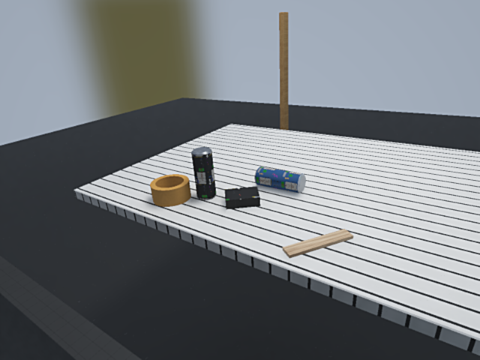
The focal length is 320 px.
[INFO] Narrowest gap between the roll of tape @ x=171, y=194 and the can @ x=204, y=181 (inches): 0.7 inches
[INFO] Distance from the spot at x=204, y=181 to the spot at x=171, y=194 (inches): 3.6 inches
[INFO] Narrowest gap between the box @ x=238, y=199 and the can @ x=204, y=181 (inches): 1.0 inches
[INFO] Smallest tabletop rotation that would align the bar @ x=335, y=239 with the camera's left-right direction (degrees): 21°
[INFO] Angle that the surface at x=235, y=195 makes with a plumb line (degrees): 89°
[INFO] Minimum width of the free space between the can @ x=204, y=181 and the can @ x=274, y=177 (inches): 4.4 inches
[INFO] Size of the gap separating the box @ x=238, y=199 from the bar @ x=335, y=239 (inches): 7.1 inches
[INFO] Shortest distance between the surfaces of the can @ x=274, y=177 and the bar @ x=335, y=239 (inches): 7.3 inches
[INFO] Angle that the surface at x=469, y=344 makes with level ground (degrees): 90°
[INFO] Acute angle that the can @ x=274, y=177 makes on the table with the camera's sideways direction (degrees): 31°
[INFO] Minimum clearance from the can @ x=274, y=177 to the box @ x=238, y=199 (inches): 1.4 inches
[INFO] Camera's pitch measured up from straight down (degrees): 66°
